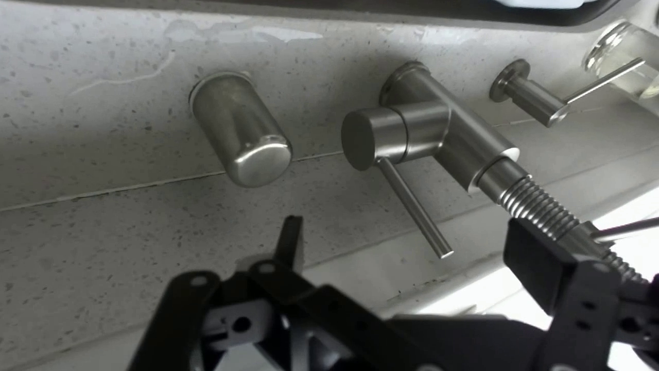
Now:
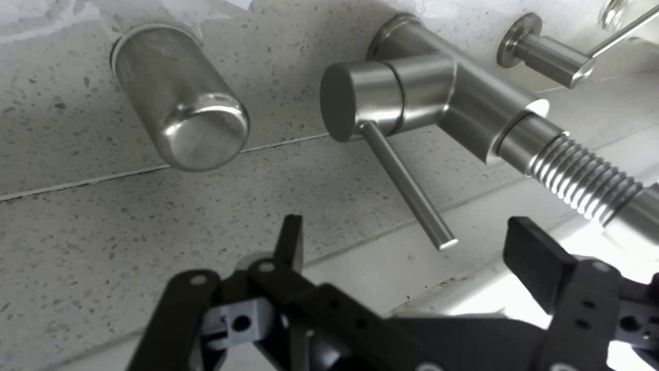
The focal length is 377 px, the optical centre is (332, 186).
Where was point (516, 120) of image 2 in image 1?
[493, 162]
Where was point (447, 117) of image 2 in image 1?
[440, 152]
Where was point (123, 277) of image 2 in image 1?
[189, 262]
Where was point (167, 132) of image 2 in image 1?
[237, 161]
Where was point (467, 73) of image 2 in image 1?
[458, 119]
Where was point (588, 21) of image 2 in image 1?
[572, 65]
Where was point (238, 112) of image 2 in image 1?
[285, 146]
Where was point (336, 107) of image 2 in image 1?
[355, 141]
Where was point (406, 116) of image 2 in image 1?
[409, 150]
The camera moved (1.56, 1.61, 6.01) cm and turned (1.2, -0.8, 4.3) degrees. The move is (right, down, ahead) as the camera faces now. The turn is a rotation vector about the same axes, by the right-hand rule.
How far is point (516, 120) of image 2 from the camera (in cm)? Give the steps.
Match in image 1: (493, 162)
Lens distortion: small
With the camera's turn undone = (493, 162) rotated by (-1.2, 0.8, -4.3) degrees = (497, 158)
Parallax in y = 158 - 120 = 38 px
Pixels from centre = 158 - 186 = -28 px
Depth = (focal length * move down - pixels from centre * move ahead) / parallax = (377 * 1.61 - (-28) * 6.01) / 38 = (606.97 - (-168.28)) / 38 = 775.25 / 38 = 20.4 cm
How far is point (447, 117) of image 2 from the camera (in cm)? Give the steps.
Match in image 1: (440, 152)
Lens distortion: small
With the camera's turn undone = (440, 152) rotated by (-1.2, 0.8, -4.3) degrees = (443, 152)
Parallax in y = 152 - 117 = 35 px
Pixels from centre = 152 - 186 = -34 px
Depth = (focal length * move down - pixels from centre * move ahead) / parallax = (377 * 1.61 - (-34) * 6.01) / 35 = (606.97 - (-204.34)) / 35 = 811.31 / 35 = 23.2 cm
